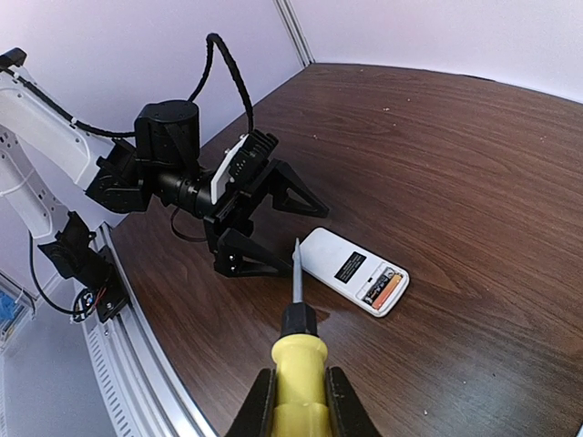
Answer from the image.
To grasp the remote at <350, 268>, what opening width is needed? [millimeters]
53 mm
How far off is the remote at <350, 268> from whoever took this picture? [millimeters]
319 mm
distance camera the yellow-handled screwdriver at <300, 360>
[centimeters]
8.7 cm
